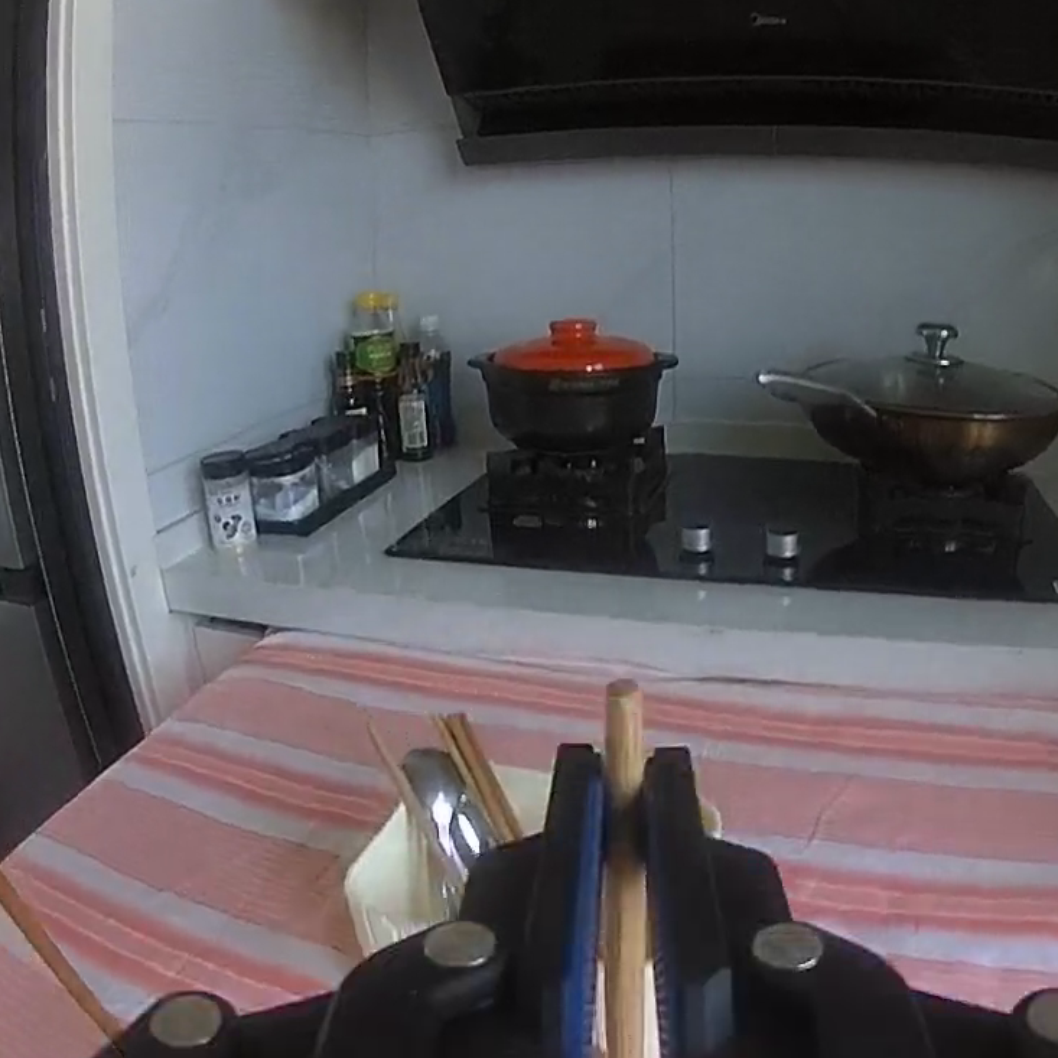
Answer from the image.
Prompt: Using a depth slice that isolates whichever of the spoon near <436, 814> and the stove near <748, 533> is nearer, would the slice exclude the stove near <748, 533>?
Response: Yes.

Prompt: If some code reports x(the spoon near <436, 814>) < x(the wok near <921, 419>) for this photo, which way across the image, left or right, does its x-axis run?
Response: Right.

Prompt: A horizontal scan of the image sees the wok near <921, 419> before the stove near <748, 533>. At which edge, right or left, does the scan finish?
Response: Left.

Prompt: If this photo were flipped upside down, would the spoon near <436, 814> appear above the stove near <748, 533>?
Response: Yes.

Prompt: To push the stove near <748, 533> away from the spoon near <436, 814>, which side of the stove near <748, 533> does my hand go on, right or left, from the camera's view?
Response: Left.

